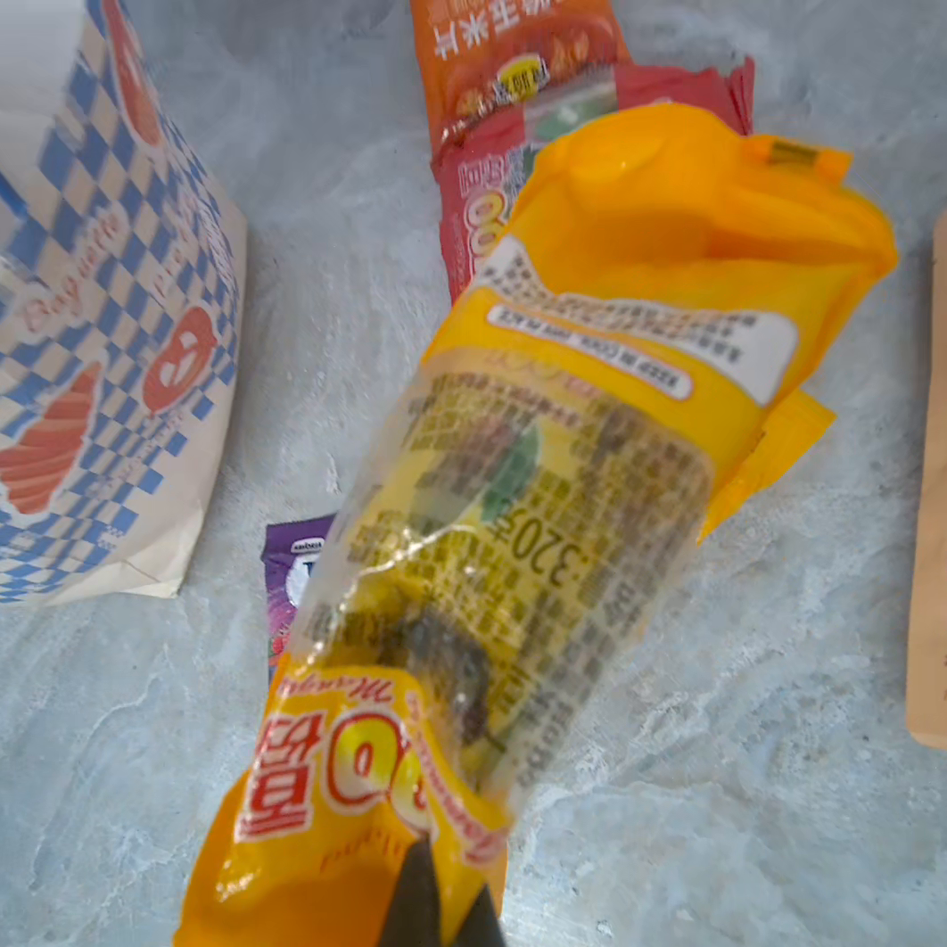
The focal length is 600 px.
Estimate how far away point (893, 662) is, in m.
0.311
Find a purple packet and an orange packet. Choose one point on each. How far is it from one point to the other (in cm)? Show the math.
Purple packet: pixel (290, 540), depth ≈ 39.2 cm
Orange packet: pixel (498, 50), depth ≈ 35.8 cm
Offset across the image ≈ 30.5 cm
Depth offset = 39.2 - 35.8 = 3.4 cm
Distance = √(offset across the image² + depth offset²) = √(30.5² + 3.4²) = 30.7 cm
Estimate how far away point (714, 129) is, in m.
0.112
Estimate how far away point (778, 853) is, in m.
0.314
